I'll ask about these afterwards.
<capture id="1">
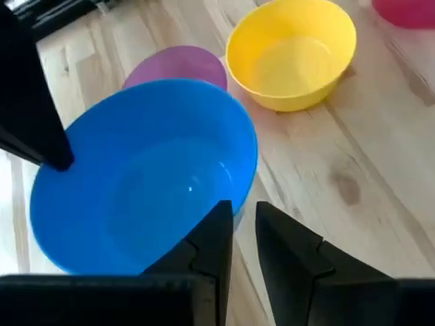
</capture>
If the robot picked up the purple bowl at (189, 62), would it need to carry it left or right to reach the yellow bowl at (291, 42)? right
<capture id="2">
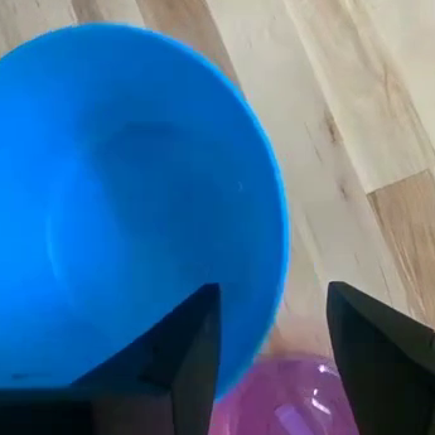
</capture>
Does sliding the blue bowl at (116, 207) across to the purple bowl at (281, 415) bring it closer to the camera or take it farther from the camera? farther
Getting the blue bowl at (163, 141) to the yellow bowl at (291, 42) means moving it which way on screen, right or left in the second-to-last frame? right
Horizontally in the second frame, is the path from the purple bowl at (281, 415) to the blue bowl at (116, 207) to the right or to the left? left
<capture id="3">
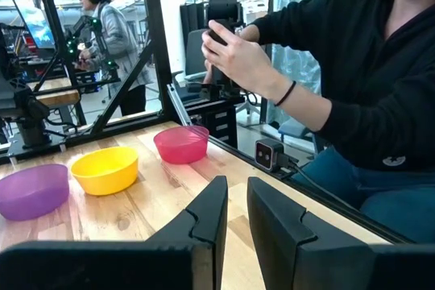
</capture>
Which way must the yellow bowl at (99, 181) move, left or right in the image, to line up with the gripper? right
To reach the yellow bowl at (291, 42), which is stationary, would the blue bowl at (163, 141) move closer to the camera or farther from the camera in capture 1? farther
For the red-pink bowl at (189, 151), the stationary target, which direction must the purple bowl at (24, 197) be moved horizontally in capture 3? right
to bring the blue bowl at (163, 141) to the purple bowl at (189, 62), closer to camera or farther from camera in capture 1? farther
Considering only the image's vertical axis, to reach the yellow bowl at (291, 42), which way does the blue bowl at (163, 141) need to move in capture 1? up
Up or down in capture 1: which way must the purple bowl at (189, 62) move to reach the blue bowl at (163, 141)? down
